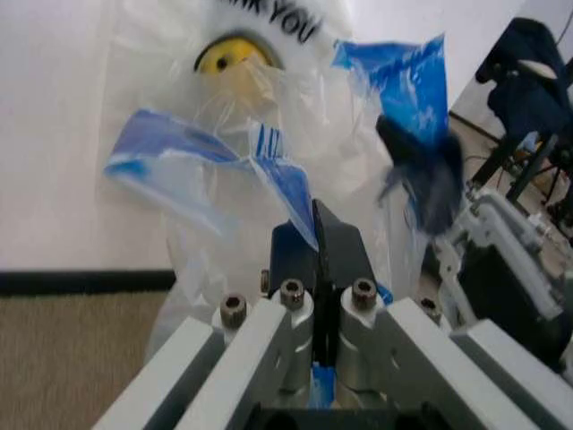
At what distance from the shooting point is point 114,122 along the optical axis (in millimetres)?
362

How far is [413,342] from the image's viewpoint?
2.66 inches

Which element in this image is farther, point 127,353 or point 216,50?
point 127,353

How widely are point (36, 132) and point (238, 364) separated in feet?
1.429

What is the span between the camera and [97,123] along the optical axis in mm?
363

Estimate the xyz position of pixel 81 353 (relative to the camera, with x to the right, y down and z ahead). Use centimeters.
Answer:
(-35.8, 17.9, 50.5)

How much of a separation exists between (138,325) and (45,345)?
0.144 metres

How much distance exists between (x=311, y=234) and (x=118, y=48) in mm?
318

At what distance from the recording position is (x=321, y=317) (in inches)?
3.90

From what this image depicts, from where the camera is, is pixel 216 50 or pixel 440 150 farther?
pixel 216 50

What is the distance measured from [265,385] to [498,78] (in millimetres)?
1199

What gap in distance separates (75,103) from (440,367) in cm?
43.0

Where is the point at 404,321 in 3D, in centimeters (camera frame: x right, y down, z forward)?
(3.0, 2.0, 7.3)

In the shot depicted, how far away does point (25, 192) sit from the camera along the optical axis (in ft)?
1.314

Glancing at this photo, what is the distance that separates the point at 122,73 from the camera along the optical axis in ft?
1.104

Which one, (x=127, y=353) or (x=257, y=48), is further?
(x=127, y=353)

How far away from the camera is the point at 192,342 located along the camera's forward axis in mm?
73

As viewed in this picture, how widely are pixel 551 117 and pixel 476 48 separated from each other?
0.583m

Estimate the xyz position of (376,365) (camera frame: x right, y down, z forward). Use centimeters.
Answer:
(2.7, 3.2, 8.4)

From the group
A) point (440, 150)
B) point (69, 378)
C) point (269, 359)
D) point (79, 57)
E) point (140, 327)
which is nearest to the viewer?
point (269, 359)

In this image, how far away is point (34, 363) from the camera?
1.536 feet

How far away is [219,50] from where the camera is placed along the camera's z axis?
0.364 metres

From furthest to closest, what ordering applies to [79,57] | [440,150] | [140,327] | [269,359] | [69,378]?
[140,327], [69,378], [79,57], [440,150], [269,359]
